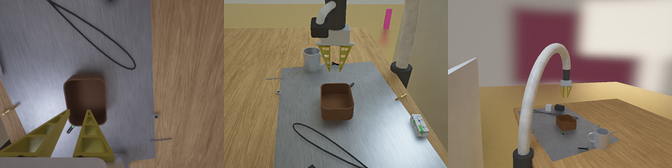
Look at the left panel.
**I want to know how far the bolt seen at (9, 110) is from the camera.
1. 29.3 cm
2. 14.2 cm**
1. 29.3 cm

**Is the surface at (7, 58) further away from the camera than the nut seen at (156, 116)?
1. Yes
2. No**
2. No

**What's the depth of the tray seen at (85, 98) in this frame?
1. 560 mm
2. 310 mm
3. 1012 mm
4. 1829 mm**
2. 310 mm

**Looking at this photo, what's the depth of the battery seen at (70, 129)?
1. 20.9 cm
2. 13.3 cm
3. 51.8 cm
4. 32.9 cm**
4. 32.9 cm

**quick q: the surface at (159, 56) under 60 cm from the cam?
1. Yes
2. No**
1. Yes

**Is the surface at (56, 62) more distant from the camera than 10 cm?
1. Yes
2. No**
1. Yes

